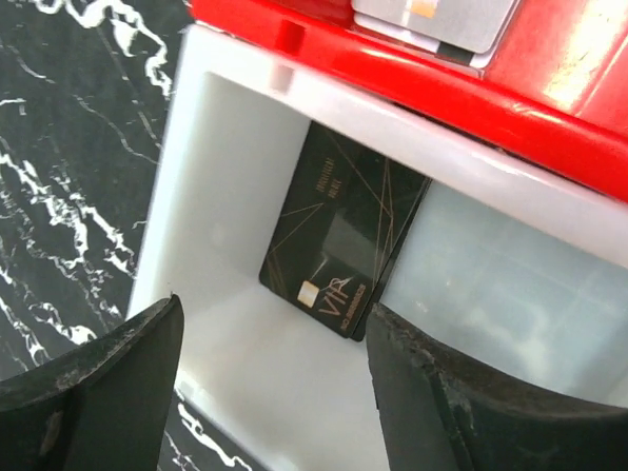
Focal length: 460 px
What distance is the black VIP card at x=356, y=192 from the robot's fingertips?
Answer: 67mm
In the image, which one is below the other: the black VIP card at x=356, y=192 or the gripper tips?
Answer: the gripper tips
